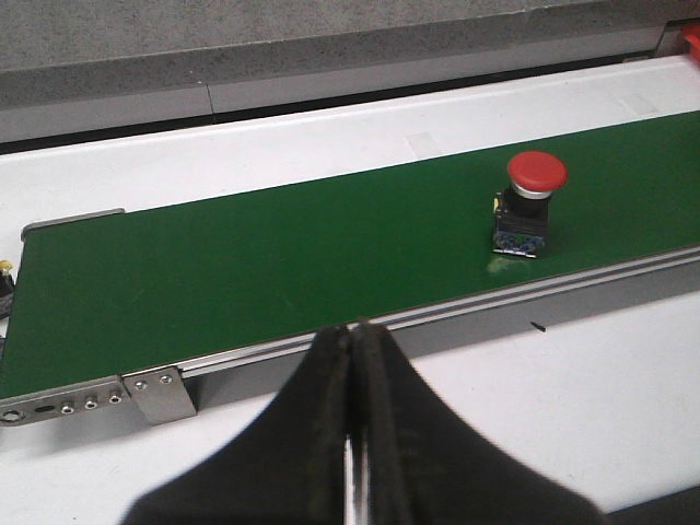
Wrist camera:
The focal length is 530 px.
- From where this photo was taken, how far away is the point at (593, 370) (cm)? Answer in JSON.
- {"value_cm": 41.3}
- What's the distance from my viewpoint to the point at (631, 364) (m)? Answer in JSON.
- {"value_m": 0.415}
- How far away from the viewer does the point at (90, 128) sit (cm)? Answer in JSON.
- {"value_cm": 60.2}
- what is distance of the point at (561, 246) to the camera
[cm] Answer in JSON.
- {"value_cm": 40.7}
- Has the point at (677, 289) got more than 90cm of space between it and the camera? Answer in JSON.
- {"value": false}
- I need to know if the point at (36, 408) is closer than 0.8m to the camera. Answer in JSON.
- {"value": true}
